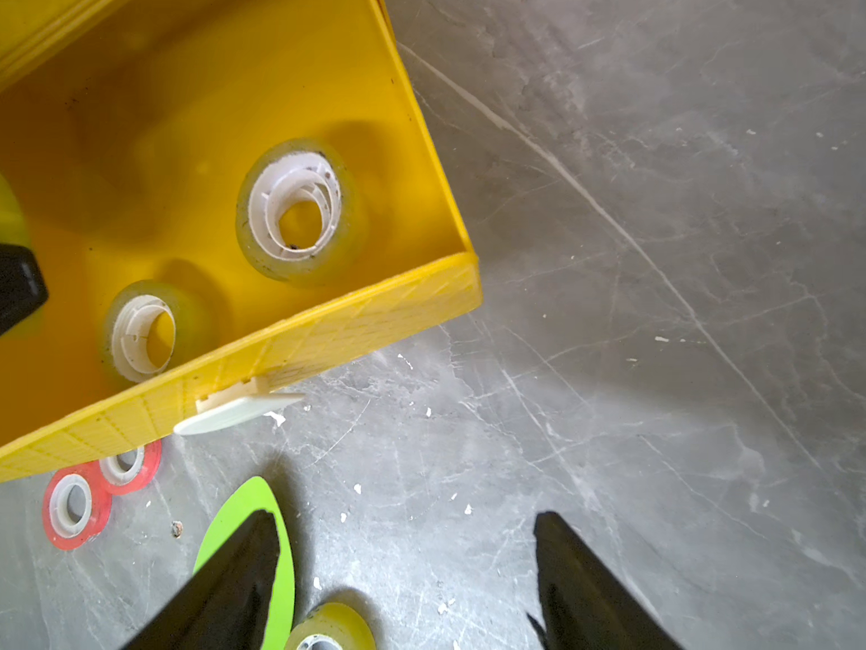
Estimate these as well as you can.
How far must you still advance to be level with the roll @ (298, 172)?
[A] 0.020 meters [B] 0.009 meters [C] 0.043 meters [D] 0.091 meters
D
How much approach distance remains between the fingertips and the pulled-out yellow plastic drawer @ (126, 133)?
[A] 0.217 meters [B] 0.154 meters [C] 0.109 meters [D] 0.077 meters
B
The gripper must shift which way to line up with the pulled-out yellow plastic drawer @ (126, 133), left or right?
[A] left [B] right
A
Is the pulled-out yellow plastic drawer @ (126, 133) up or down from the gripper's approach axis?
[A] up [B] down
A
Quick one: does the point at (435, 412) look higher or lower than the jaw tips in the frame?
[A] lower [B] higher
B
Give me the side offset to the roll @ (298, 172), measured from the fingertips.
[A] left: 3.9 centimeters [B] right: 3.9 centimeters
A
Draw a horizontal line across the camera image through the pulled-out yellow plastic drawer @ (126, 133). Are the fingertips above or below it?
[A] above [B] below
B
